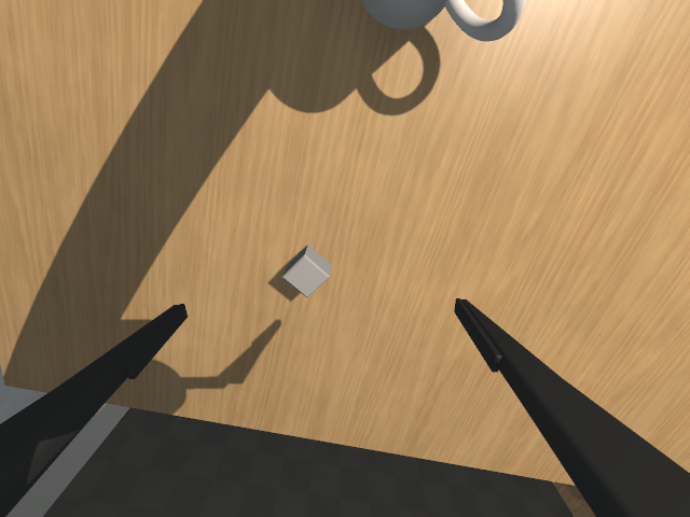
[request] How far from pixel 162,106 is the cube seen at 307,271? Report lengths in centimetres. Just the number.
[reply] 16.7
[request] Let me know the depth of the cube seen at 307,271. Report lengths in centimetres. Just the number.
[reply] 24.2
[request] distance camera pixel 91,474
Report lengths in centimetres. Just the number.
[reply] 50.4
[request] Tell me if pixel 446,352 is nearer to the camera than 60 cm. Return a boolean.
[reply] true
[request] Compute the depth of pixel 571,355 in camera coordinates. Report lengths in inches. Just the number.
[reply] 12.2
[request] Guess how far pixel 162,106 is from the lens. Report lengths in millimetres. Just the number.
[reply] 223
